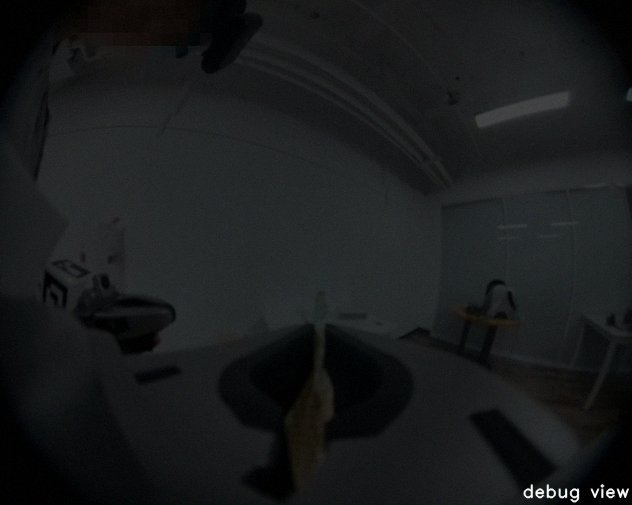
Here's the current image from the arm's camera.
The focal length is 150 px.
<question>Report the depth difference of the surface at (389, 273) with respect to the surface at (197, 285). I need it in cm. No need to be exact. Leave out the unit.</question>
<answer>99</answer>
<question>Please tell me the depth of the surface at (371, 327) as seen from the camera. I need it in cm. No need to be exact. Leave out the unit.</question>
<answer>106</answer>
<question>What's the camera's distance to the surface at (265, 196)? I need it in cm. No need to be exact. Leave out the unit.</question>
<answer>118</answer>
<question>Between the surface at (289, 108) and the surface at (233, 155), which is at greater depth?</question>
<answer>surface at (289, 108)</answer>
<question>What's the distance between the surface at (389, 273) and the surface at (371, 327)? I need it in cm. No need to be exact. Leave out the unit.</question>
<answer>109</answer>
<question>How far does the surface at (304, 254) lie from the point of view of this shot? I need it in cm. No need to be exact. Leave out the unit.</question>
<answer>135</answer>
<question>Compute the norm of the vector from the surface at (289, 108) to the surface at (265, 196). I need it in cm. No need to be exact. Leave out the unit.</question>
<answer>108</answer>
